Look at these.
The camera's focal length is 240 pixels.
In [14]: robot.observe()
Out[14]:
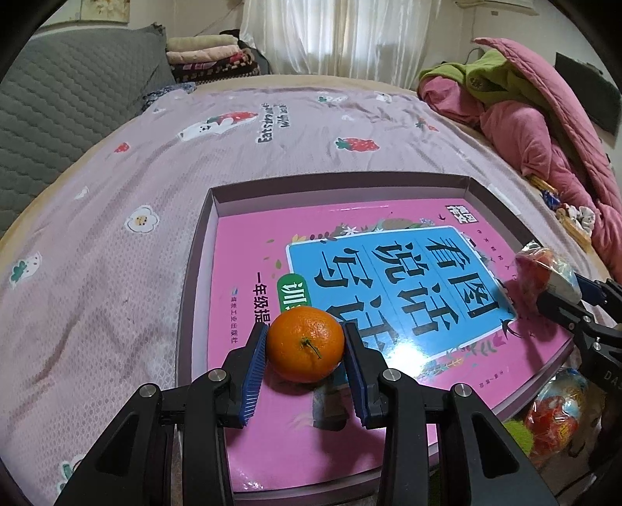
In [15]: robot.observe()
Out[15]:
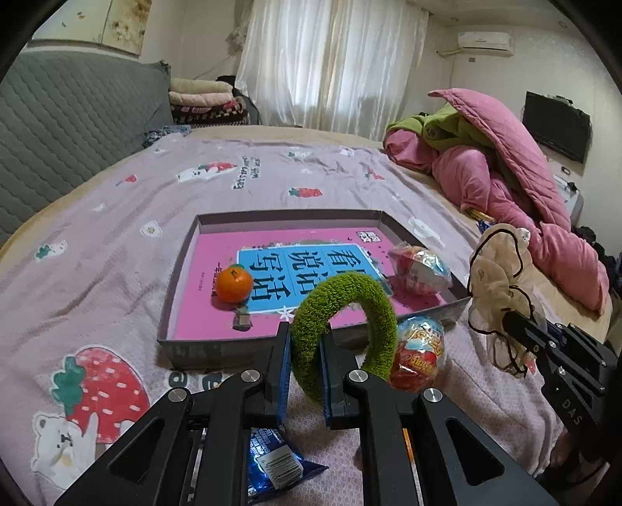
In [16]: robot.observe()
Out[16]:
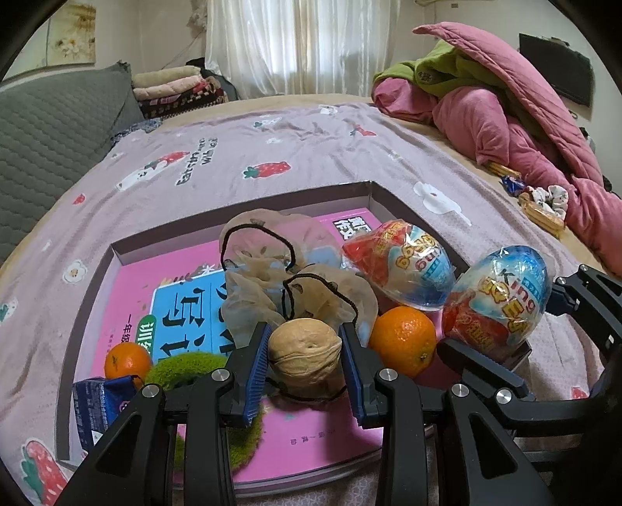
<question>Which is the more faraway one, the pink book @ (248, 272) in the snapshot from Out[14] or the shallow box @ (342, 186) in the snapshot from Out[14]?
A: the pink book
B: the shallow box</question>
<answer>B</answer>
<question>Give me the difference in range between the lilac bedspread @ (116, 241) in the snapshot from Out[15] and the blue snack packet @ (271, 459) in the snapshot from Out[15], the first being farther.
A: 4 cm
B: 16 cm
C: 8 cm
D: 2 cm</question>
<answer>B</answer>
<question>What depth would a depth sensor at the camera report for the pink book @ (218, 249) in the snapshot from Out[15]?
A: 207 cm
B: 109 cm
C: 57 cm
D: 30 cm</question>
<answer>D</answer>
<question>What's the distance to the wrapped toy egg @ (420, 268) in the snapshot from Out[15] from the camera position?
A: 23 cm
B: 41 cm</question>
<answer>A</answer>
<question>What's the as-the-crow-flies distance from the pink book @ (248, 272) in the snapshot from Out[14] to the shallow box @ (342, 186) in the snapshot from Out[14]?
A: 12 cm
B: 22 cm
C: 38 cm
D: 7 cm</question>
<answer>A</answer>
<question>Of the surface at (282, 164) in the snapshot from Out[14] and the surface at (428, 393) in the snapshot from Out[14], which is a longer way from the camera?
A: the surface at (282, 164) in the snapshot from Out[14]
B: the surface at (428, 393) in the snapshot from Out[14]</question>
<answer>A</answer>
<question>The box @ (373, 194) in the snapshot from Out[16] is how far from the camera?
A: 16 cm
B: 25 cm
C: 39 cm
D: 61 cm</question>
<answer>B</answer>
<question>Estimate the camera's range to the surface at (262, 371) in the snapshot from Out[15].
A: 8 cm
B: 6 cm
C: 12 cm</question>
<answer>A</answer>
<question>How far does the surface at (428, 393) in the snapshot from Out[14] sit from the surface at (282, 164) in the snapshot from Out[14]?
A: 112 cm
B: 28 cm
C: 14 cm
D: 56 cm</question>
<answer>B</answer>
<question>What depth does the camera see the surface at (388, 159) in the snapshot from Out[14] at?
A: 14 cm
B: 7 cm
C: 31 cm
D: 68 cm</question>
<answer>C</answer>
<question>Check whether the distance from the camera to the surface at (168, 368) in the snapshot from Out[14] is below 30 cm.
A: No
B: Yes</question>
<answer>B</answer>
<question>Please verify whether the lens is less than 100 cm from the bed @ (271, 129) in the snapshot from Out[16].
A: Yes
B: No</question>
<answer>A</answer>
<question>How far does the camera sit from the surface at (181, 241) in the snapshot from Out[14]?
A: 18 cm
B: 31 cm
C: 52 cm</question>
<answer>A</answer>
